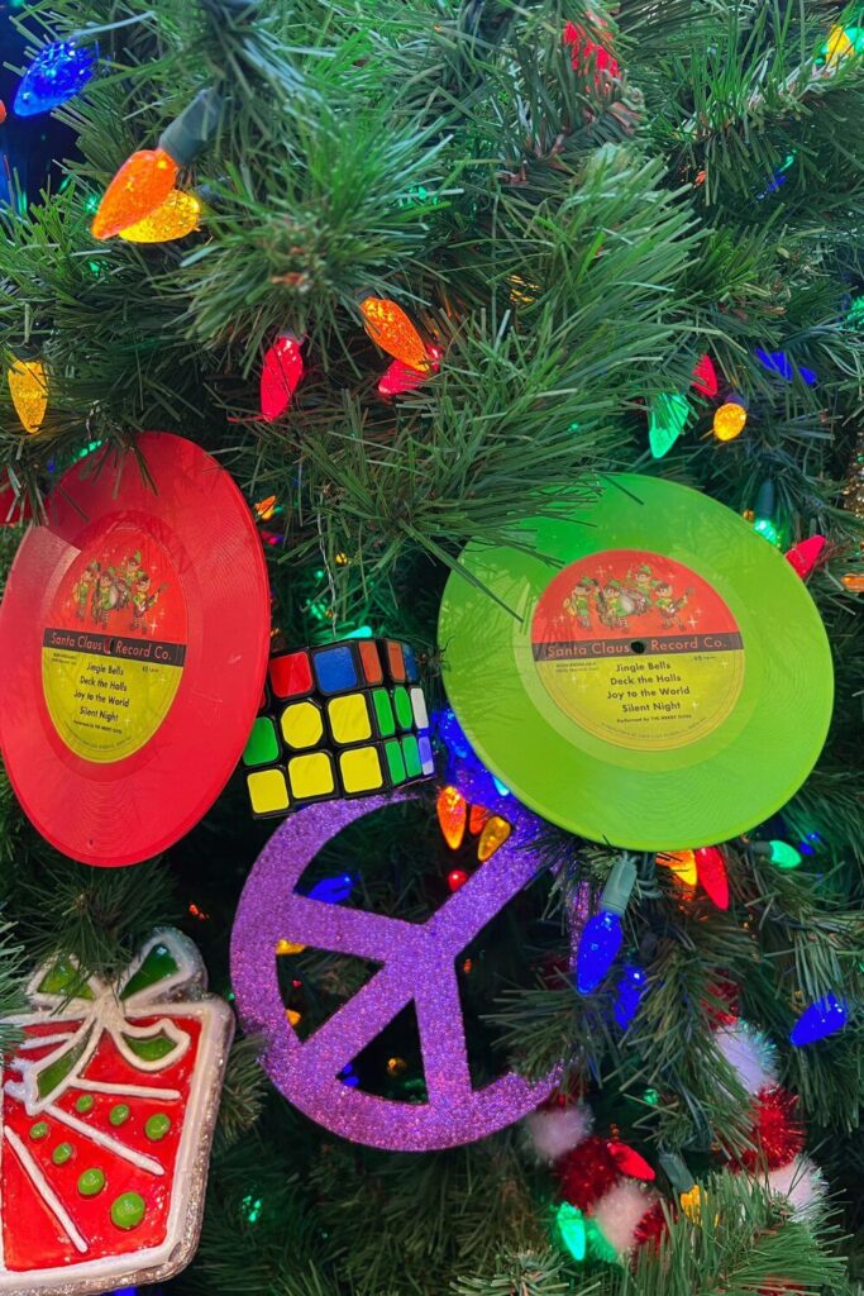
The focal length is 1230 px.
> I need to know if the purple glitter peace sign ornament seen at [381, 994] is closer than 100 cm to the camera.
yes
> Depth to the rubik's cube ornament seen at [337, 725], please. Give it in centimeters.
Close to 47.4 cm.
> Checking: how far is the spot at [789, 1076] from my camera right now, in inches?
The spot at [789, 1076] sits about 23.3 in away.
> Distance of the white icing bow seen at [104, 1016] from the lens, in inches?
The depth is 21.1 in.
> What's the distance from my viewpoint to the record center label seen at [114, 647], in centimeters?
Roughly 48.1 cm.
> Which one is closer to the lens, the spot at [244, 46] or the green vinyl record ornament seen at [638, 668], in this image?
The spot at [244, 46] is closer.
